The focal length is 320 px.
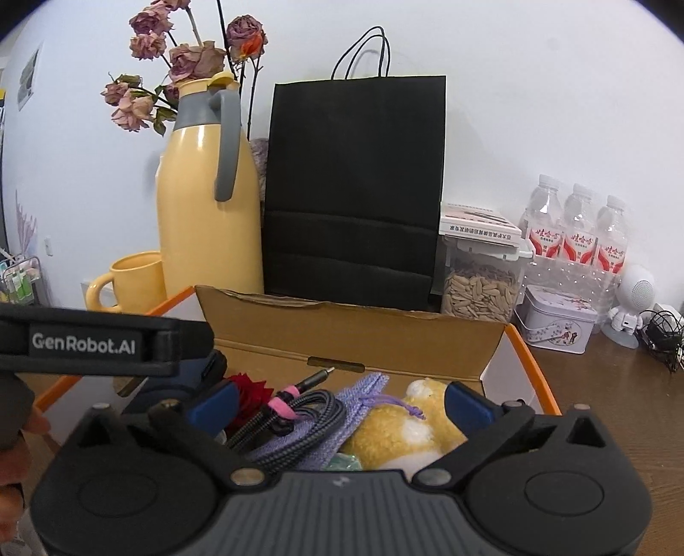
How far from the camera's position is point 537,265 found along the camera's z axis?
405 mm

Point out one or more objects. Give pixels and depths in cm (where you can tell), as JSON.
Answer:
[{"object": "red flower", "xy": [248, 389], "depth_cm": 23.5}, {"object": "braided cable", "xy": [299, 410]}, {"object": "box", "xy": [526, 357], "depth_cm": 21.9}, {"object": "yellow plush toy", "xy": [397, 423], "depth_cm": 17.4}, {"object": "tin", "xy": [555, 321], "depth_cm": 34.8}, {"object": "purple pouch", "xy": [364, 397], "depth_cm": 17.8}]

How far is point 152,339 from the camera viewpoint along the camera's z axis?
0.307 feet

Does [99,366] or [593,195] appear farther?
[593,195]

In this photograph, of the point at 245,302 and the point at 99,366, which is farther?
the point at 245,302

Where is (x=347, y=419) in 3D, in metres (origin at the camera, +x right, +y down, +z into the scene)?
(0.003, 0.061, 0.167)

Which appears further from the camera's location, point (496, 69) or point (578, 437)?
point (496, 69)

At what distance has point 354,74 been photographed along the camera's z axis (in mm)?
425

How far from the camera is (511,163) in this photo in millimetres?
408

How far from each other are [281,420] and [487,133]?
48.1cm

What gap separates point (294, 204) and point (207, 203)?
0.490 ft

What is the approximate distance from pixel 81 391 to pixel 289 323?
8.14 inches

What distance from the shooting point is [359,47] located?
0.40 m

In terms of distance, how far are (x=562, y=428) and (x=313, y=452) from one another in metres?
0.12

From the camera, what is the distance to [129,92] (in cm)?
32.2

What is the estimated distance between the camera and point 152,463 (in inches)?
2.09

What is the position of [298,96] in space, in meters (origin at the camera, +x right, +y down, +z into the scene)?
(-0.063, -0.303, 0.380)

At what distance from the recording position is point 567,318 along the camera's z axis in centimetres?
34.1
